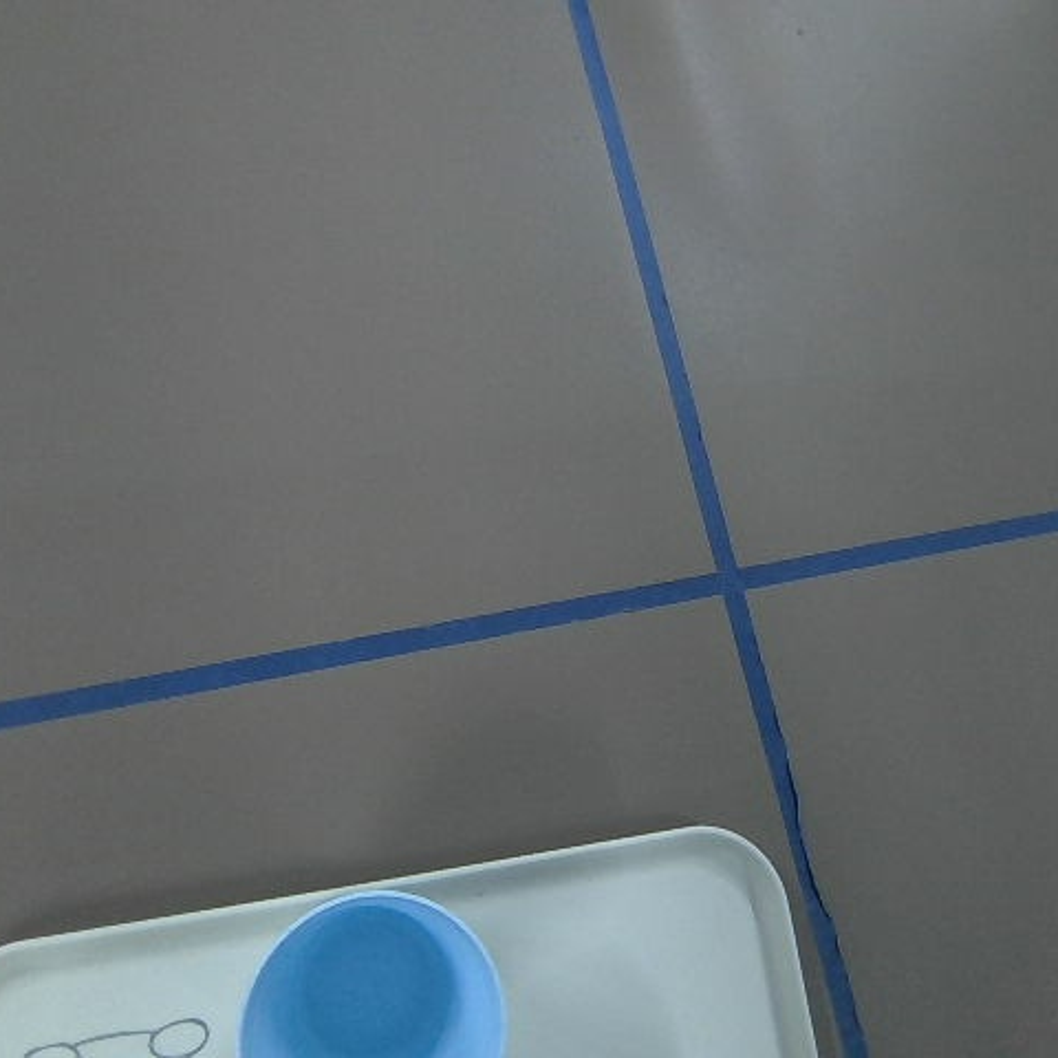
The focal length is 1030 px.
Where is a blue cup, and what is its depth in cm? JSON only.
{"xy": [378, 975], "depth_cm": 36.0}
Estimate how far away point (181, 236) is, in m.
0.44
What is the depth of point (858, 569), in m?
0.46
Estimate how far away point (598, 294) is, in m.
0.47
